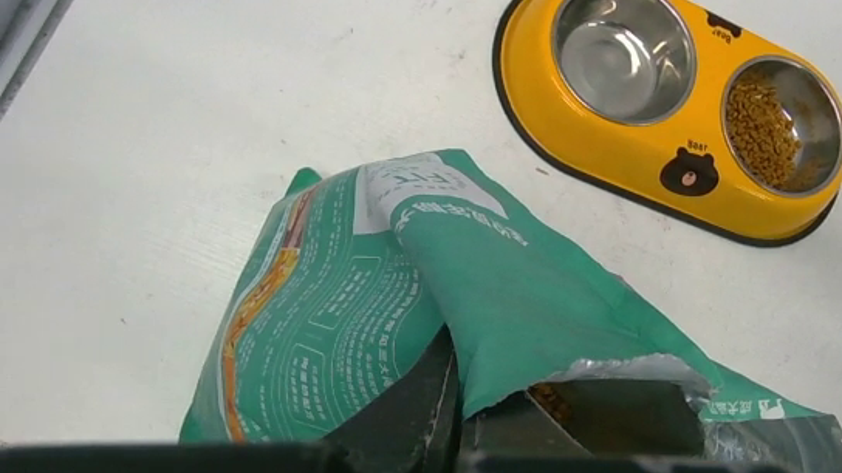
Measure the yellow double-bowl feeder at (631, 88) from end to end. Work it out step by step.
Real span ≈ 35.3 cm
Endpoints: (500, 23), (836, 191)
Apparent span = √((836 − 500)² + (191 − 23)²) = 376 px
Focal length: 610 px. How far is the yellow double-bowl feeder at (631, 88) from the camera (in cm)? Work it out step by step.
Distance from the camera = focal length × real span ÷ apparent span = 610 × 35.3 ÷ 376 = 57.3 cm
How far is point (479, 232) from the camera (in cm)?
15.5
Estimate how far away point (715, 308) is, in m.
0.57
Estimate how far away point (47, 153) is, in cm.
43.8
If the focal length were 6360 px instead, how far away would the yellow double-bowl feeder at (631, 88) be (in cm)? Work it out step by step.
Distance from the camera = focal length × real span ÷ apparent span = 6360 × 35.3 ÷ 376 = 597.1 cm
